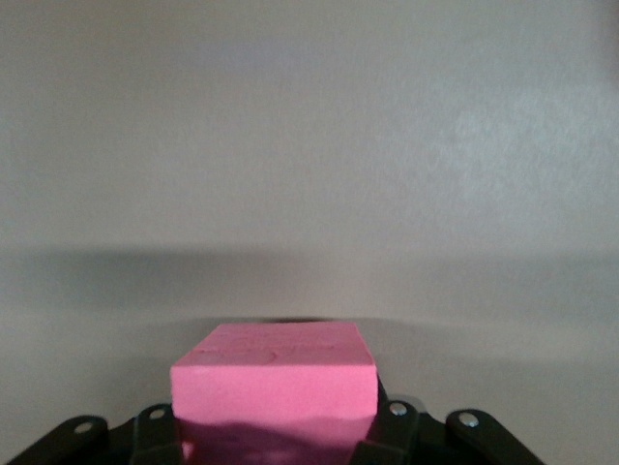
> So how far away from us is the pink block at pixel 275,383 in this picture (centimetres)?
around 11 centimetres
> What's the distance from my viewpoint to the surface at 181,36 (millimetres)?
around 184 millimetres
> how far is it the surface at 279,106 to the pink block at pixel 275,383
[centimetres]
around 13 centimetres
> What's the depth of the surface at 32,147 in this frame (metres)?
around 0.19 metres
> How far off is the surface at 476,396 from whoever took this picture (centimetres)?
around 19 centimetres
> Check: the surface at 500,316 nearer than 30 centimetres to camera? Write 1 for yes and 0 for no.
1
